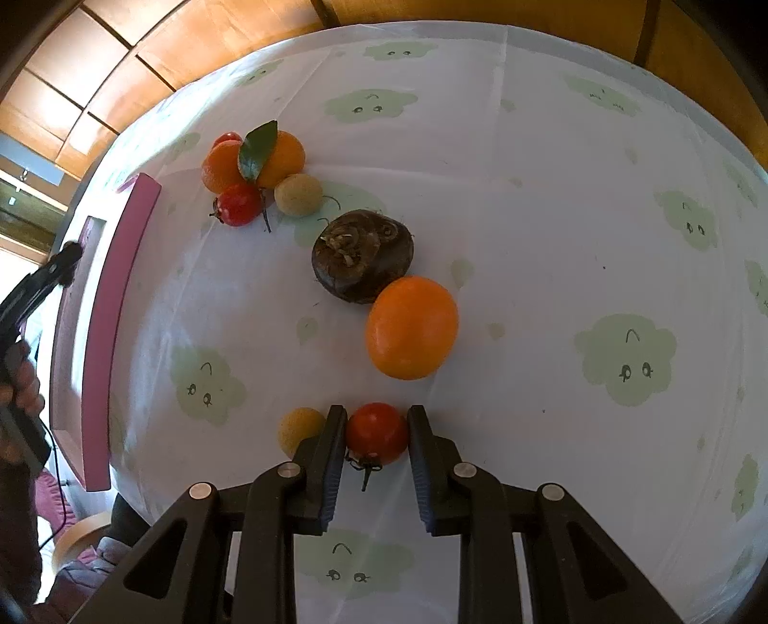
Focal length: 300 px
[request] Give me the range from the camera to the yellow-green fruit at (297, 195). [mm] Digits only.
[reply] 136
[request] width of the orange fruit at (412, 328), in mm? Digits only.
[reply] 33
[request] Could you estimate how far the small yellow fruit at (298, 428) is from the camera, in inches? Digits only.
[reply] 4.6
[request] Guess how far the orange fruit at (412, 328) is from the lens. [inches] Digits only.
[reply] 4.0
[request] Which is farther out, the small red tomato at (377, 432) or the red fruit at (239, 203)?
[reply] red fruit
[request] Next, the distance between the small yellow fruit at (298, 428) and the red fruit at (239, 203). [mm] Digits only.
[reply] 128
